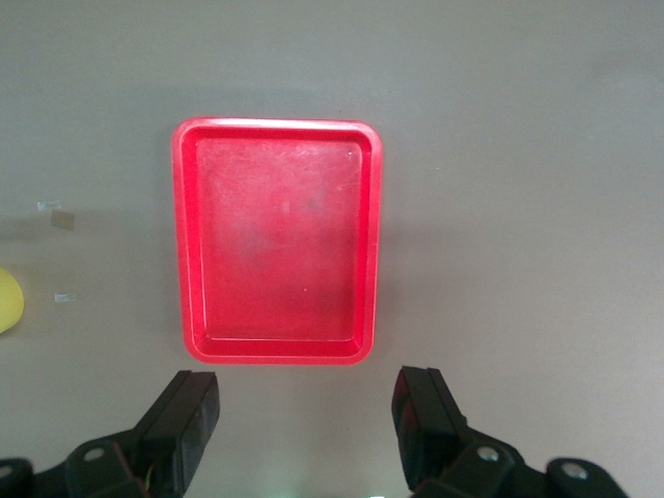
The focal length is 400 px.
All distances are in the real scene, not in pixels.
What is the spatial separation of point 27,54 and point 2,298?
0.317m

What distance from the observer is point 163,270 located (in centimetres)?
56.4

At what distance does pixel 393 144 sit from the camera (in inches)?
21.00

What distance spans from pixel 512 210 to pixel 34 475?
0.563 metres

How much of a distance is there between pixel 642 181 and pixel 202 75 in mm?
611

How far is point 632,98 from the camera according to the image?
527mm

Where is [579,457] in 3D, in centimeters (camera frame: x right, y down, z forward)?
(40.3, 34.0, 65.5)

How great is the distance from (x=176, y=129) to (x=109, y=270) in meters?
0.226

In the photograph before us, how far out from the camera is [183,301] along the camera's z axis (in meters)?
0.548

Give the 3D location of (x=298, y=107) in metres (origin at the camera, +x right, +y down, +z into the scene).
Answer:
(-0.047, -0.186, 0.519)

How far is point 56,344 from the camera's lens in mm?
584

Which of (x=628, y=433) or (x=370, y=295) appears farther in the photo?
(x=628, y=433)

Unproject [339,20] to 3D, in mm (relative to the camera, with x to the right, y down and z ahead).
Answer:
(6, -287, 497)

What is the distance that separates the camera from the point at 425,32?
1.650 ft

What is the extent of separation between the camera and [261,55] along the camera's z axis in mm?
504

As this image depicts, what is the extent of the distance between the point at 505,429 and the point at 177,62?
718 millimetres

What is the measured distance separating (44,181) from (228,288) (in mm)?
283

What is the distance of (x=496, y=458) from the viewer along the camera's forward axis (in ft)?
0.450

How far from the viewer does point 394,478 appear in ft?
2.144

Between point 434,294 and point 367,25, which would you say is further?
point 434,294

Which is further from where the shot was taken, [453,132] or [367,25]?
[453,132]
